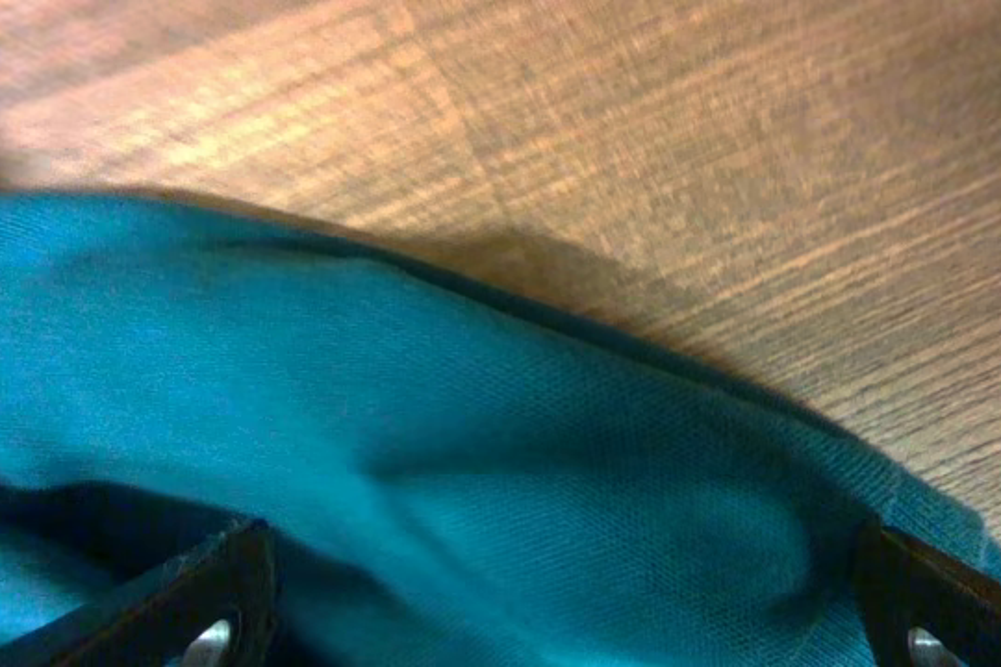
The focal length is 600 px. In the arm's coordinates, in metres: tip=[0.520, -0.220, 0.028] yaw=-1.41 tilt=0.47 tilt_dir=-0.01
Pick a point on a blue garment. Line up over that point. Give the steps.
Blue garment: pixel (544, 499)
Spot straight below the gripper: (571, 525)
Gap right in the picture ≈ -0.005 m
Gap up in the picture ≈ 0.005 m
Picture right, in the arm's axes = (cos(yaw), sin(yaw)) = (cos(-1.41), sin(-1.41)) = (0.160, -0.987)
Picture up, in the arm's axes = (-sin(yaw), cos(yaw)) = (0.987, 0.160)
Move = gap right * picture right + gap up * picture up = -0.005 * (0.160, -0.987) + 0.005 * (0.987, 0.160) = (0.004, 0.006) m
Target = tip + move = (0.520, -0.220) + (0.004, 0.006) = (0.524, -0.214) m
Distance to move = sqrt(0.004^2 + 0.006^2) = 0.007 m
Lined up to begin with (within 0.02 m)? 0.007 < 0.02, so yes
